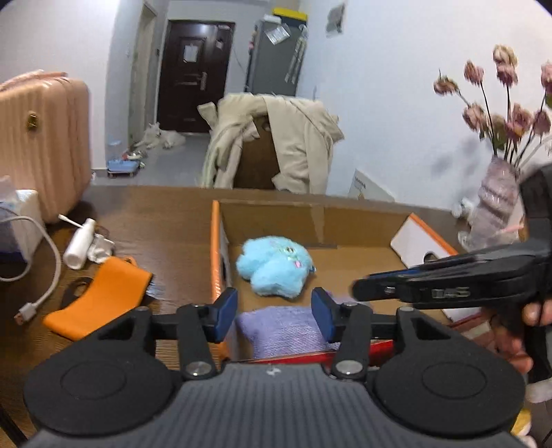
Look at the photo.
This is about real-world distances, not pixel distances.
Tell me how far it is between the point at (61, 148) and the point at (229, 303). 36.3 centimetres
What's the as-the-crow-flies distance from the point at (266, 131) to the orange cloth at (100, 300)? 91.5 centimetres
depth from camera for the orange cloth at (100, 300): 21.9 centimetres
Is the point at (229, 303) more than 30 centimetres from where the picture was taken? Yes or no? No
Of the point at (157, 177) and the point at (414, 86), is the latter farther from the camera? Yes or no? No
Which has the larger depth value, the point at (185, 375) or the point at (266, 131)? The point at (266, 131)
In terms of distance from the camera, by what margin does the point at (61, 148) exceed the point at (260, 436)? 23.1 centimetres
